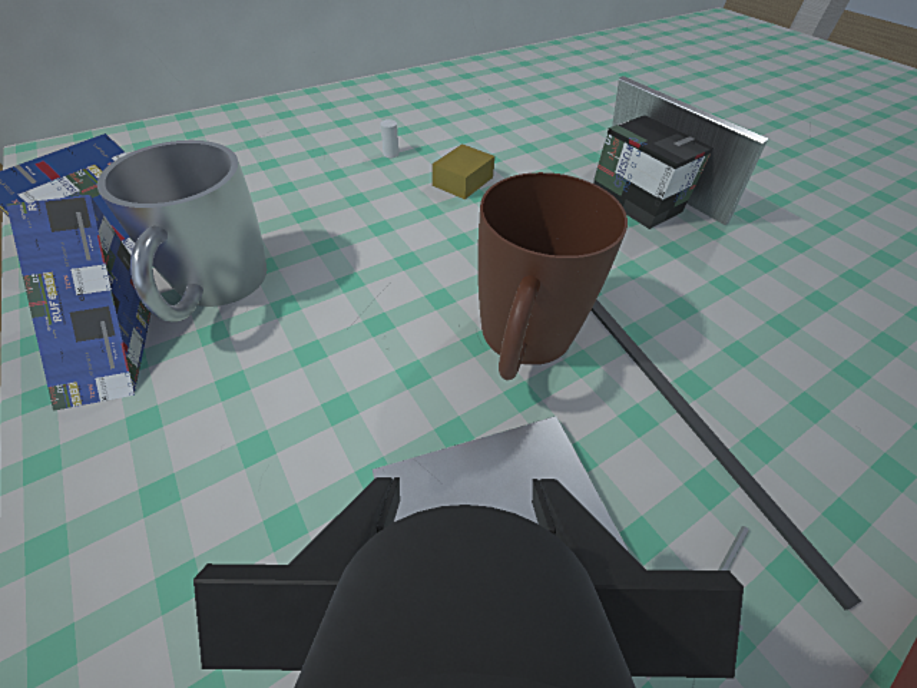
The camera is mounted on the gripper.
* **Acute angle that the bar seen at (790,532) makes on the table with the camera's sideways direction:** 67 degrees
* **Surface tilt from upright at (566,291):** 2 degrees
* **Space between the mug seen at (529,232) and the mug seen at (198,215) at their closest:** 0.153 metres
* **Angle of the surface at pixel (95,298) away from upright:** 50 degrees
